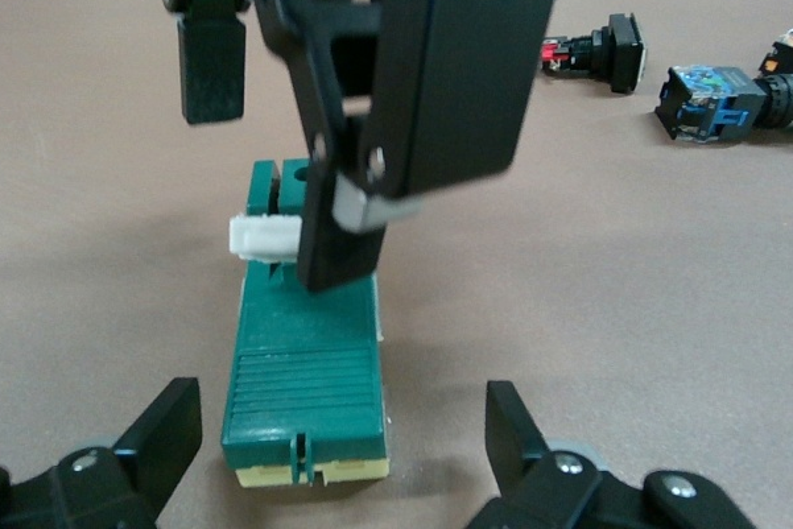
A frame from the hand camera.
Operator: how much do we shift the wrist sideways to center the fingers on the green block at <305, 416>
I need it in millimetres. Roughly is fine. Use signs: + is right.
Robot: -8
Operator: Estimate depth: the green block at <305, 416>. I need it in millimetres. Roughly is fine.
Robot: 132
